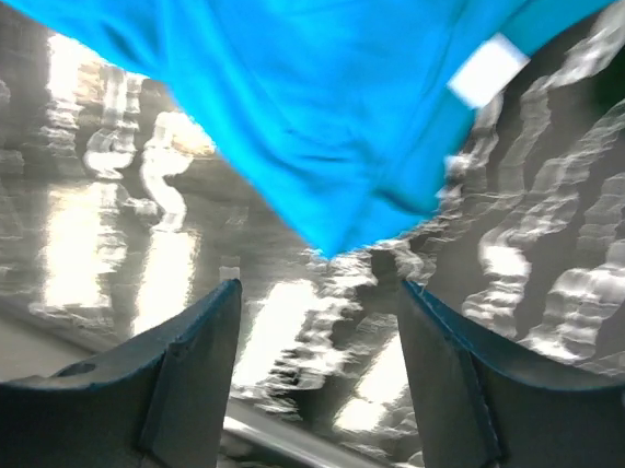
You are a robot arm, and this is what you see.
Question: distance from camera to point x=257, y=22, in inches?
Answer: 8.5in

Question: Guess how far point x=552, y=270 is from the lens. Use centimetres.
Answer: 25.6cm

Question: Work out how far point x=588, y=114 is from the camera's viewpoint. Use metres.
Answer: 0.209m

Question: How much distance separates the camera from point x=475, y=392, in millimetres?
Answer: 75mm

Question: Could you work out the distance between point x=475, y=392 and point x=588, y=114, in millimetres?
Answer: 195mm

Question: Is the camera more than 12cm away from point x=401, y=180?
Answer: Yes

